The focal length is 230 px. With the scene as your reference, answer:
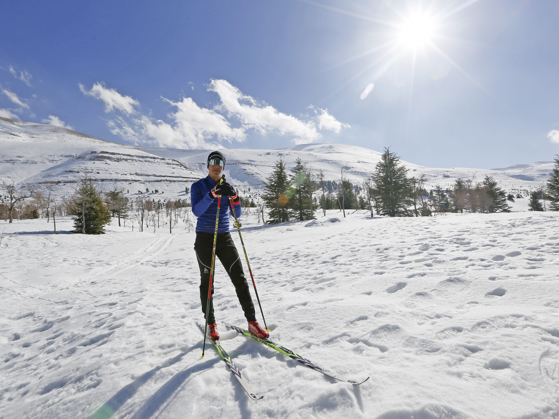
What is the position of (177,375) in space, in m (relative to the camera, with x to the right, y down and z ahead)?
(-1.05, 1.71, 2.30)

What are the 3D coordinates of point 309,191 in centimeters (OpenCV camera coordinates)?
(377, -228, 2930)

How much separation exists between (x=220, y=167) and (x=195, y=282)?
4329 mm

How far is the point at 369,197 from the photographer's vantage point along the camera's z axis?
50848 mm

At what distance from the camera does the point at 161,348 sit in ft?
9.45

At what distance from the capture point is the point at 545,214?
856cm

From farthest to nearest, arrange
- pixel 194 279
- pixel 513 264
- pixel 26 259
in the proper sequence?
pixel 26 259 → pixel 194 279 → pixel 513 264

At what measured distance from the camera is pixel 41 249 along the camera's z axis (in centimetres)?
1441

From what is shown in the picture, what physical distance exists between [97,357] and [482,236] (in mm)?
8982

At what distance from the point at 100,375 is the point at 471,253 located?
7014 mm

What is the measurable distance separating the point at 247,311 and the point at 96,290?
573cm

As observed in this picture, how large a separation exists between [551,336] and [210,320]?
3610 millimetres

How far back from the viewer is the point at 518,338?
218 centimetres

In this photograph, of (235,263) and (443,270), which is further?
(443,270)

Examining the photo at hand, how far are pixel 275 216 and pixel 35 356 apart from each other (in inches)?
1071

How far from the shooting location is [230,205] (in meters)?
3.40

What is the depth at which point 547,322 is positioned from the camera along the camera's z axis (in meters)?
2.36

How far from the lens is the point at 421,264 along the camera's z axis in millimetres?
5141

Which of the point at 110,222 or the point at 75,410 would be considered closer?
the point at 75,410

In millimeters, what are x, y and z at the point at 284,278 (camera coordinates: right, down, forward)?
(112, 1816, 5940)

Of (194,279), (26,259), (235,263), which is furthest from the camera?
(26,259)

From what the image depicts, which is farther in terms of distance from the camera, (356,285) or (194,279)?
(194,279)

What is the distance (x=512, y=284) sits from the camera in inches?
134
